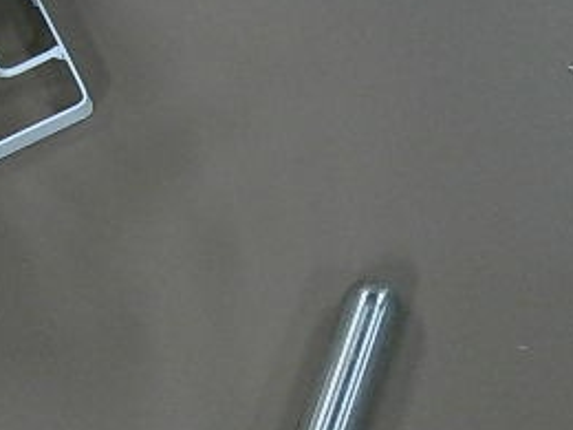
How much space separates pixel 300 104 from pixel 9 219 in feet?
0.43

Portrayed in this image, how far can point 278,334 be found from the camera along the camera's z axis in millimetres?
421

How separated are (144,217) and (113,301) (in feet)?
0.12

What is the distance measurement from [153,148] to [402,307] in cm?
12.4

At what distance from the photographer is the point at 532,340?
422 millimetres

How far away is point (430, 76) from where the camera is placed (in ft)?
1.47

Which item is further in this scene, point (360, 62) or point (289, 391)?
point (360, 62)

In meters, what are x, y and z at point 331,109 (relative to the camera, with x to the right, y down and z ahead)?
(0.020, -0.046, 0.443)

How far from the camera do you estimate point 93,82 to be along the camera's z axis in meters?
0.44

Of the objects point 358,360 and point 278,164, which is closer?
point 358,360

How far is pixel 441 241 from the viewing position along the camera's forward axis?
1.413ft

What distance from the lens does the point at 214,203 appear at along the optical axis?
1.420 feet

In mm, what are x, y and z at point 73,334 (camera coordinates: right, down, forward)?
(-86, 48, 420)

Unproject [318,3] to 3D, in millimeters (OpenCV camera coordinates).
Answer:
(14, -93, 454)

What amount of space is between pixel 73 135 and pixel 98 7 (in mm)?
58

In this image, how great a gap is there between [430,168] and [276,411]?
12.1cm

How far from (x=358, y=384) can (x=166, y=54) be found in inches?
6.47

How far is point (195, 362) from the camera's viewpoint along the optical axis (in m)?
0.42

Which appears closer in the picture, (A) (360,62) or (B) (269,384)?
(B) (269,384)

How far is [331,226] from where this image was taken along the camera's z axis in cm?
43.1

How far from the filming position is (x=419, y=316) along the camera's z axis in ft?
1.39
